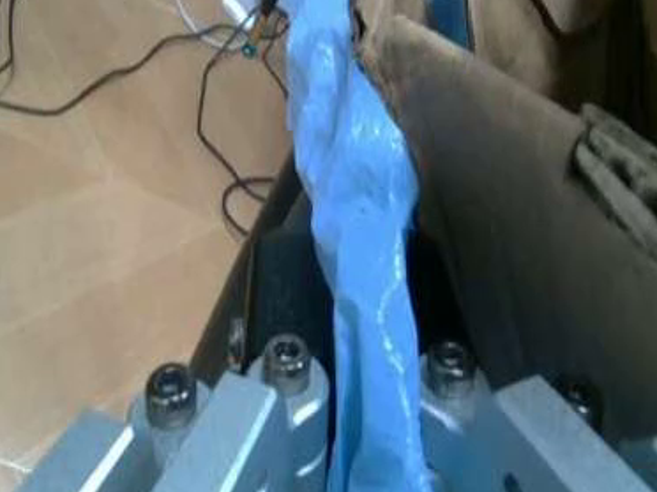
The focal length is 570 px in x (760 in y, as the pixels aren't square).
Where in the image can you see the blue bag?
[355, 180]

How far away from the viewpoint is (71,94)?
985 mm

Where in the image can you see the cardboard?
(611,143)

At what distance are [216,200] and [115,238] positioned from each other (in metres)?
0.193

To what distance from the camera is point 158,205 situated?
96.2 cm

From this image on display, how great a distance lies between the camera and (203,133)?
1.076 meters

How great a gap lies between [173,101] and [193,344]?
39.2 cm

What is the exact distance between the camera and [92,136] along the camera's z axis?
96.3cm

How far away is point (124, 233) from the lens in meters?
0.908

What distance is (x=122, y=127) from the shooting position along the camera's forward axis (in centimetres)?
99.9

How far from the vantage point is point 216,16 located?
1.241 metres

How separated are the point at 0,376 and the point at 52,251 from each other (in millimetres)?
165

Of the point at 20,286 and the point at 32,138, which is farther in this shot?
the point at 32,138

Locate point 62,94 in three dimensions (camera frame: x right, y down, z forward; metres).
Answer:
(-0.474, -0.201, 0.977)

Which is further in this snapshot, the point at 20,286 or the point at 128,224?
the point at 128,224

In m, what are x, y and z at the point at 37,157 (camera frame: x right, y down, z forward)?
(-0.477, -0.108, 0.900)

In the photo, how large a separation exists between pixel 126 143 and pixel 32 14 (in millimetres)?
277

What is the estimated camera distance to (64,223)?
0.870 m
